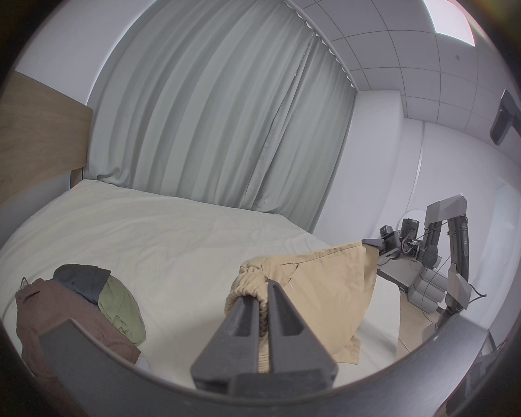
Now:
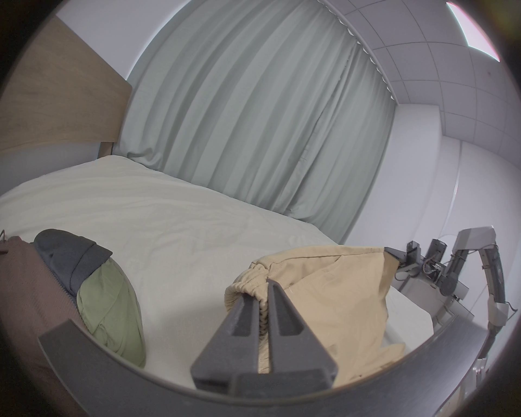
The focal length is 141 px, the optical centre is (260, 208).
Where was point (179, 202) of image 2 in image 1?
[151, 218]
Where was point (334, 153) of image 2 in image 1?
[294, 147]
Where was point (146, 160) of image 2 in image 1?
[115, 179]
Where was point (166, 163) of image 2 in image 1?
[134, 179]
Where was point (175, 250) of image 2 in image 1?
[154, 261]
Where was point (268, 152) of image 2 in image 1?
[228, 155]
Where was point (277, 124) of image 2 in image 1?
[234, 127]
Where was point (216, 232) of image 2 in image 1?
[185, 240]
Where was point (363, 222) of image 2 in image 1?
[330, 206]
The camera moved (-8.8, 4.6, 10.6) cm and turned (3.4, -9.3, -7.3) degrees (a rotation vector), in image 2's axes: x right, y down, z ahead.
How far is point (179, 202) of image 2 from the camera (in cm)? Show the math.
Same point in image 1: (151, 218)
Lens distortion: too large to triangulate
Depth by eye: about 54.7 cm
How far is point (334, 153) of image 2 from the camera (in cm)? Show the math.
Same point in image 1: (294, 147)
Lens distortion: too large to triangulate
Depth by eye: about 130.1 cm
